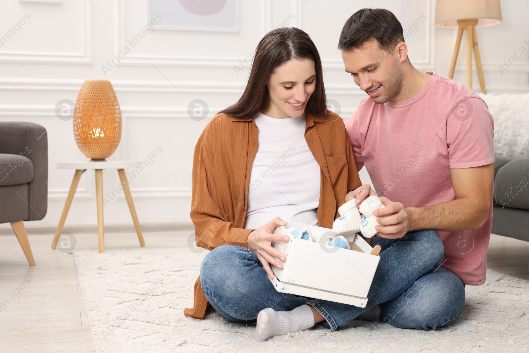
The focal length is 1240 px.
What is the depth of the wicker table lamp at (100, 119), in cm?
579.9
